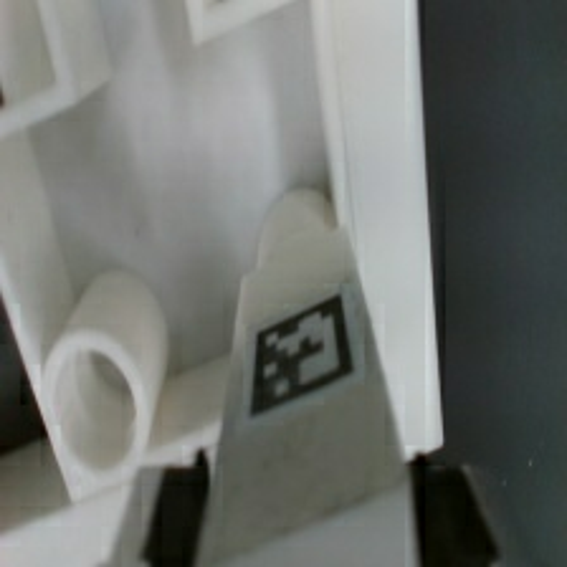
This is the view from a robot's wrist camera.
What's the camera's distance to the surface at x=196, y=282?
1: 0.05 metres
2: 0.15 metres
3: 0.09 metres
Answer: 2
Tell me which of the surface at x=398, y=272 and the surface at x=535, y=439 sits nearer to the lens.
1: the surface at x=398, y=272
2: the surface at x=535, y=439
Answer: 1
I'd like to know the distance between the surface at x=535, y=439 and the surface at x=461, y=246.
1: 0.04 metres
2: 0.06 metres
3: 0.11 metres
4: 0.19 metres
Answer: 2
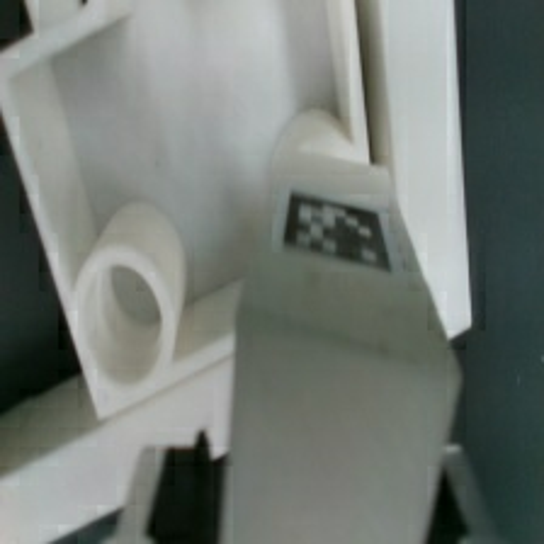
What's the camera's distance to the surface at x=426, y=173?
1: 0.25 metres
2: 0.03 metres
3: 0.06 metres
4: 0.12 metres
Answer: 4
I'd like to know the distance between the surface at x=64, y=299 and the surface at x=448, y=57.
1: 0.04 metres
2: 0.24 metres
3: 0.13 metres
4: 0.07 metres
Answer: 3
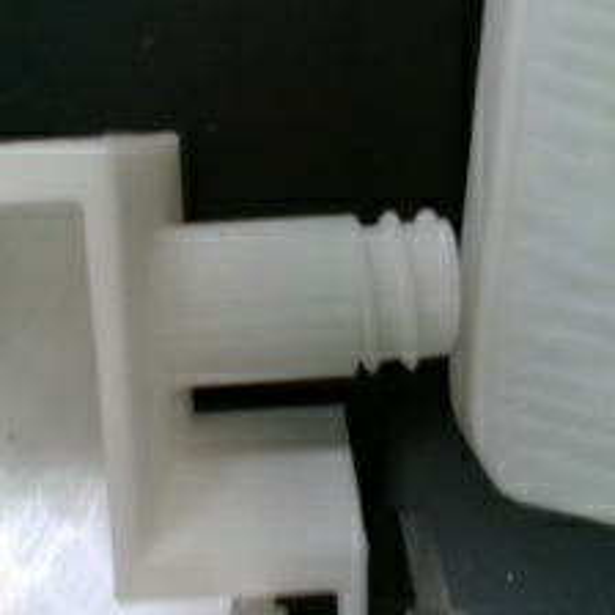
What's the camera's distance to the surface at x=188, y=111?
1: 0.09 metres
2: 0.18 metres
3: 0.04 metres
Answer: 1
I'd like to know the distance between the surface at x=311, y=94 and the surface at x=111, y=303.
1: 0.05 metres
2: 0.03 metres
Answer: 1
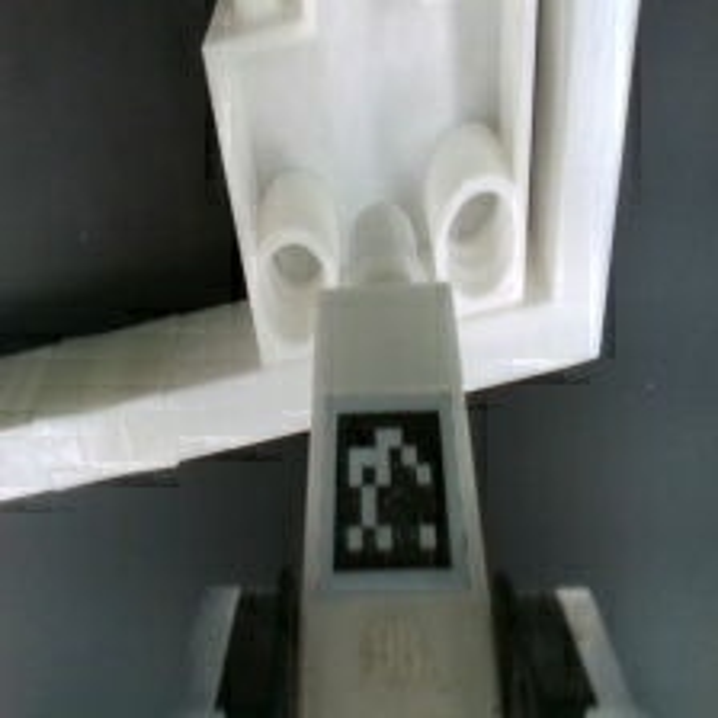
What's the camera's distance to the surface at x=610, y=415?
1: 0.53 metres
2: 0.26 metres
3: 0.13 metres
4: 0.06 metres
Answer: 2
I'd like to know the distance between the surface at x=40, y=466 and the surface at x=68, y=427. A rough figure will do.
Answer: 0.02 metres
